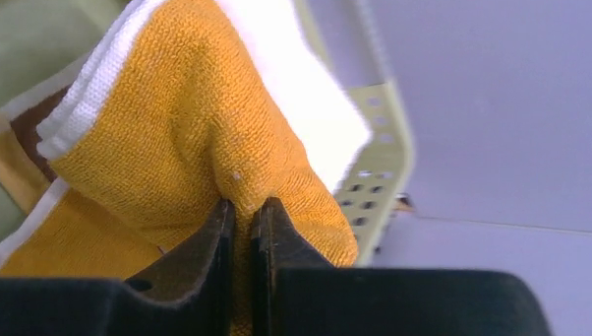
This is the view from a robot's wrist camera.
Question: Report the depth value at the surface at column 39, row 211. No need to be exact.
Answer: 17 cm

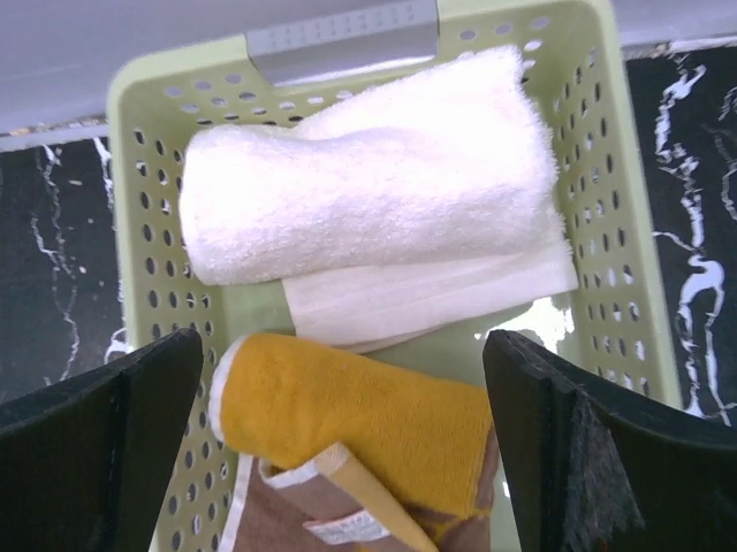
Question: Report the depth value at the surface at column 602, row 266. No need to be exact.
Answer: 22 cm

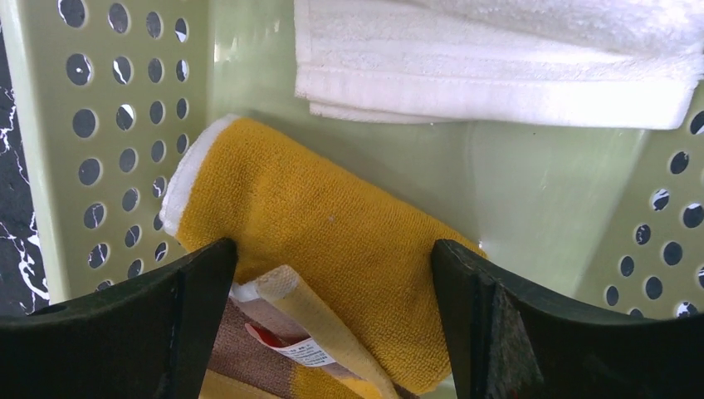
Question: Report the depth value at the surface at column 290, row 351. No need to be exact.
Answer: 14 cm

